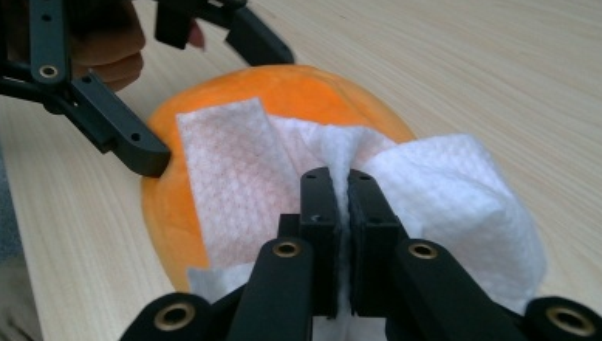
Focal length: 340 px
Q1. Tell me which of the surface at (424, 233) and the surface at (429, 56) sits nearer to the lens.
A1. surface at (424, 233)

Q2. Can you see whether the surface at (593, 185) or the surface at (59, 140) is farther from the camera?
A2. surface at (59, 140)

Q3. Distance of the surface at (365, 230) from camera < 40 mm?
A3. no

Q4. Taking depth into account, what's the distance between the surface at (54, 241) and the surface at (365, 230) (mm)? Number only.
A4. 222

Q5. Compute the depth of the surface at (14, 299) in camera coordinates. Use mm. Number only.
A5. 278

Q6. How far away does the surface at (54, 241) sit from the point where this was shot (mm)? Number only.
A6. 212

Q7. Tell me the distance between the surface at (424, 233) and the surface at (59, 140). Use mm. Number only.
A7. 294

